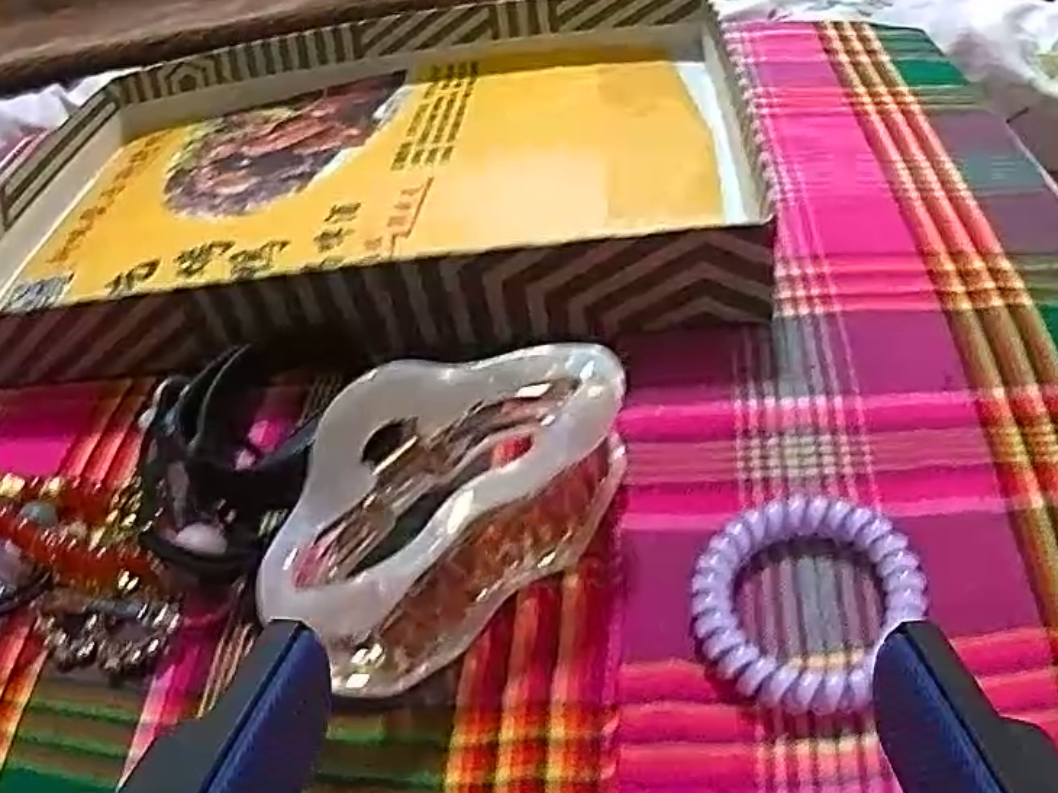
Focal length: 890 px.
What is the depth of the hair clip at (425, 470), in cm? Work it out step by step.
Physical span ≈ 5.7 cm
Opposite edges: (353, 381), (520, 587)
Span in pixels = √((520 − 353)² + (587 − 381)²) = 265 px
Depth = focal length × physical span / span in pixels = 890 × 5.7 / 265 = 19.1 cm
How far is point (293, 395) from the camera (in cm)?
25.7
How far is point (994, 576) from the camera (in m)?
0.18
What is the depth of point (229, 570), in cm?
19.6
